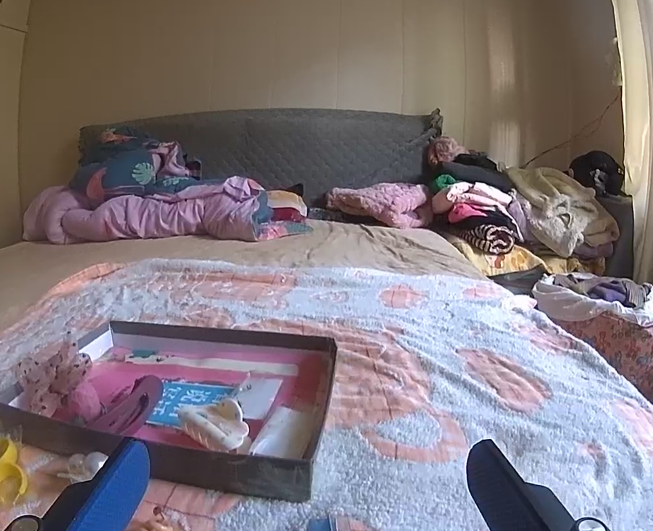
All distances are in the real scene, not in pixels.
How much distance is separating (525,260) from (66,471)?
5.605 feet

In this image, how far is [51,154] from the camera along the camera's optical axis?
92.16 inches

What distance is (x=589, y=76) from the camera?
1826 millimetres

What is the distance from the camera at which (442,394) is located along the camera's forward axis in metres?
0.405

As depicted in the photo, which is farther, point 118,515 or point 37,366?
point 37,366

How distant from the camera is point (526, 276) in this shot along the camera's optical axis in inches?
60.23

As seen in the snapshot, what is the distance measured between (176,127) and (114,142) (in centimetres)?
54.8

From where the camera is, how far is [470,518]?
0.230 meters

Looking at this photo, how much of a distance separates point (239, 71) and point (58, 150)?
4.574 feet

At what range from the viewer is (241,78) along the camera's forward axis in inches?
89.29

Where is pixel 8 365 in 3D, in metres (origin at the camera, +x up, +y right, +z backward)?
(-0.113, -0.423, -0.403)

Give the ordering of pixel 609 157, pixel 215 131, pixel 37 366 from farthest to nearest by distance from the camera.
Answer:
pixel 215 131 > pixel 609 157 > pixel 37 366

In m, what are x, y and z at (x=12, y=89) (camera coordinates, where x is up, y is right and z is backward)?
(1.461, -2.282, -2.126)

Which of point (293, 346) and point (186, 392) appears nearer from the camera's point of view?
point (186, 392)

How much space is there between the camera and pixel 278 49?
2.229 meters

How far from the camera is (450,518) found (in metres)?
0.230

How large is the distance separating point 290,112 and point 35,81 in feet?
6.602

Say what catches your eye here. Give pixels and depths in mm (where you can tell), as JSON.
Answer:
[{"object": "clear bag", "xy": [6, 470]}, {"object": "shallow dark box", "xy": [240, 471], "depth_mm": 245}]
